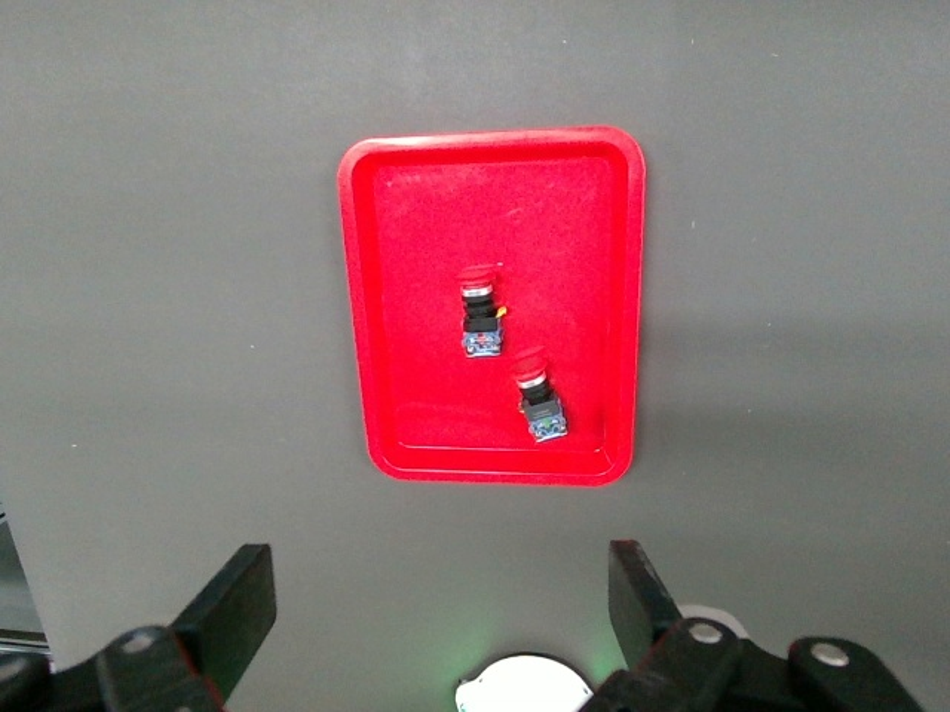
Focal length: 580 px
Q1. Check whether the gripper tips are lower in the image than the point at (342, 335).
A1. yes

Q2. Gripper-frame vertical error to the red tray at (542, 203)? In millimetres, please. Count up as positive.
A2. 173

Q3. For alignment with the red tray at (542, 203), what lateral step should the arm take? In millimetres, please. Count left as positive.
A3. -66

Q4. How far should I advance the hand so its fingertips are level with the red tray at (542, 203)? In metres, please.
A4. 0.370

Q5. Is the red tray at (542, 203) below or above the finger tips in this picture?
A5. above

